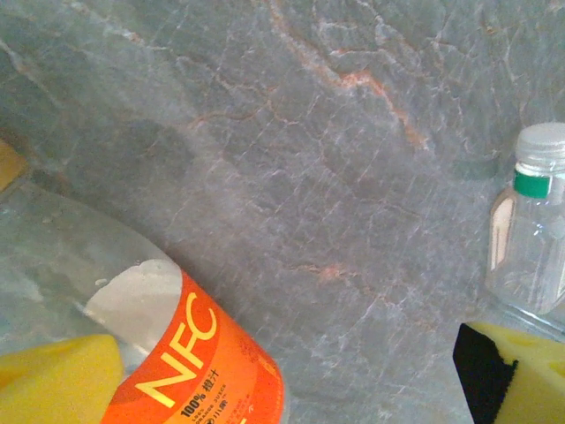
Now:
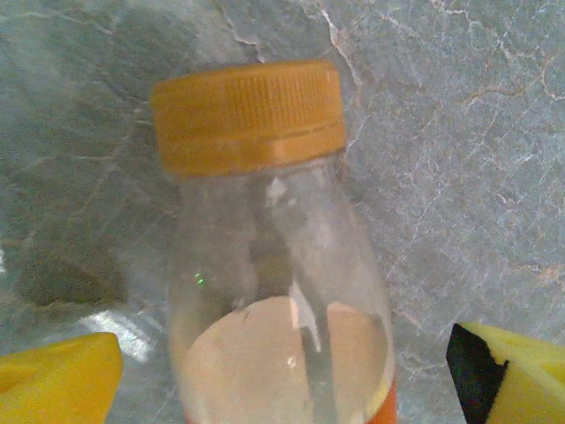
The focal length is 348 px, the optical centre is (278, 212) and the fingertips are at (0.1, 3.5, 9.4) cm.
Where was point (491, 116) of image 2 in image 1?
[224, 137]
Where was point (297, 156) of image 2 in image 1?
out of view
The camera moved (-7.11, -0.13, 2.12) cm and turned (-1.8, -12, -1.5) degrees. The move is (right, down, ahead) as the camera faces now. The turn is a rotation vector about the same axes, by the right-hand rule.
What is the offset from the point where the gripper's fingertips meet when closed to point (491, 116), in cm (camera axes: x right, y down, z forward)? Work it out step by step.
In image 1: (224, 137)
Lens distortion: small
Corrected for the turn = (224, 137) rotated by (1.8, 12, 1.5) degrees = (299, 126)
Shift in x = 299 − 491 = -192 px
Pixels from centre = 299 − 278 = 21 px
Depth = (focal length × move right − pixels from centre × move ahead) ÷ shift = (348 × (-7.11) − 21 × 2.12) ÷ (-192) = (-2474.28 − 44.52) ÷ (-192) = -2518.8 ÷ (-192) = 13.1 cm
Right of the camera = (x − centre x) × depth ÷ focal length = (491 − 278) × 13.1 ÷ 348 = 8.0 cm
Down from the camera = (y − centre y) × depth ÷ focal length = (116 − 212) × 13.1 ÷ 348 = -3.6 cm
From the fingertips = (right, down, depth) − fingertips = (8.0, -3.6, 13.1) − (0.1, 3.5, 9.4) = (7.9, -7.1, 3.7) cm
Between the fingers? no
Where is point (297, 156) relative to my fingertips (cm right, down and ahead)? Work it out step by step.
In image 1: out of view, so can't triangulate
Depth ≈ 8.6 cm
Right of the camera = (x − centre x) × depth ÷ focal length = (297 − 278) × 8.6 ÷ 348 = 0.5 cm
Down from the camera = (y − centre y) × depth ÷ focal length = (156 − 212) × 8.6 ÷ 348 = -1.4 cm
From the fingertips = (right, down, depth) − fingertips = (0.5, -1.4, 8.6) − (0.1, 3.5, 9.4) = (0.4, -4.9, -0.8) cm
Between the fingers? no
